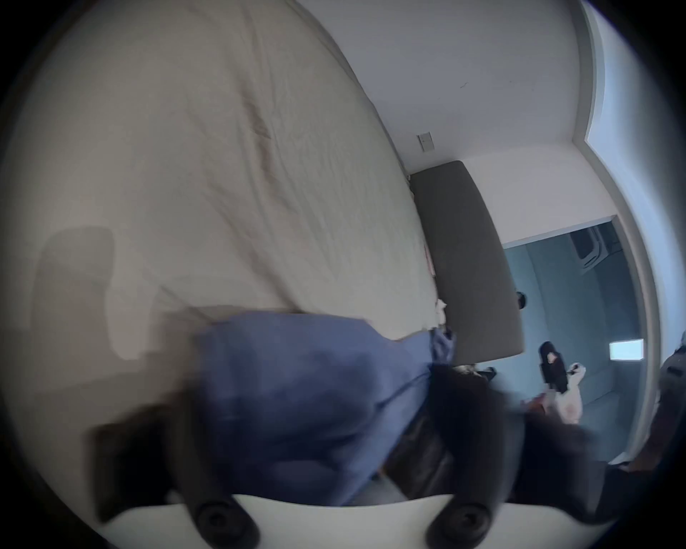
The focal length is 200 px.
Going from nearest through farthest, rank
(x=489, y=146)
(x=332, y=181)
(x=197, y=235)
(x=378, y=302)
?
(x=197, y=235) < (x=332, y=181) < (x=378, y=302) < (x=489, y=146)

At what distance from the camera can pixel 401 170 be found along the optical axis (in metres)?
1.064

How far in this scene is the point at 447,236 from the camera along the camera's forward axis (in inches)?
47.75

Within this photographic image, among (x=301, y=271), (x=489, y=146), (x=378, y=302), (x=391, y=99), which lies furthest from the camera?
(x=489, y=146)

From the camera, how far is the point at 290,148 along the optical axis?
0.151 meters

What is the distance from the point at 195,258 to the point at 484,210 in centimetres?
151.5

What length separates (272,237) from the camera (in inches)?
4.76

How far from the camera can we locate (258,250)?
0.360 feet

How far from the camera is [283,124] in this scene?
0.478 ft

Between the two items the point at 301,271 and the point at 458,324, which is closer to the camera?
the point at 301,271

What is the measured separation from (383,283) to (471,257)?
1094 mm

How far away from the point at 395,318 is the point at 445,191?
54.66 inches

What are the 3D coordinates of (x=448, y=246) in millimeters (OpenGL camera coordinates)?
(681, 188, -1196)

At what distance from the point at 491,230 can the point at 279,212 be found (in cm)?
138.0

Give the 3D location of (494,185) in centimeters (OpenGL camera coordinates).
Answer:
(114.2, 68.2, -115.7)

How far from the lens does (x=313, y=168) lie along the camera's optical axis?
179 millimetres

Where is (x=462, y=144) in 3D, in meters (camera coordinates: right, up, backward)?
(0.933, 1.024, -1.198)

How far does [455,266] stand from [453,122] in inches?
41.05

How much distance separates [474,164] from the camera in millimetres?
1277

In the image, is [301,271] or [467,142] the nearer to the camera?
[301,271]

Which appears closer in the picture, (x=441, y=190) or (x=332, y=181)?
(x=332, y=181)

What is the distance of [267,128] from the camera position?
128 mm

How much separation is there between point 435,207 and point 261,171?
1.454m
